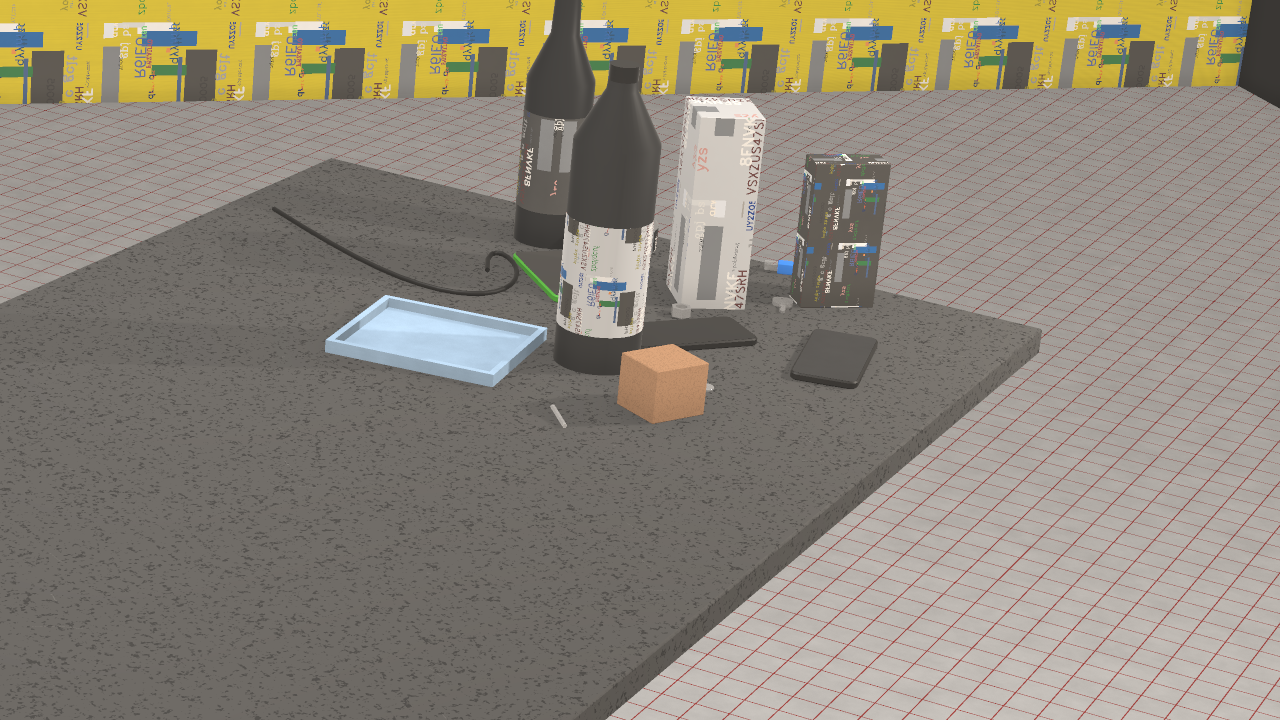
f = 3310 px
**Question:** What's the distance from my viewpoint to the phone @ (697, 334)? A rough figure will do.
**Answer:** The z-distance from the camera to the phone @ (697, 334) is 3.4 m.

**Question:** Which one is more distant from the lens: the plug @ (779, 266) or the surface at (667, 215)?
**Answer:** Of the plug @ (779, 266) and the surface at (667, 215), the camera is farther from the surface at (667, 215).

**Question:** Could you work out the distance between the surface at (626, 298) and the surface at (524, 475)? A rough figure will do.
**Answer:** The 3D distance between the surface at (626, 298) and the surface at (524, 475) comes to 0.3 m.

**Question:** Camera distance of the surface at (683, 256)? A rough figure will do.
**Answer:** The estimated depth of the surface at (683, 256) from the camera is 3.5 m.

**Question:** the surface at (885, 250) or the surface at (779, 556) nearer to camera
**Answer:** Of the surface at (885, 250) and the surface at (779, 556), the one in front from the camera's view is the surface at (779, 556).

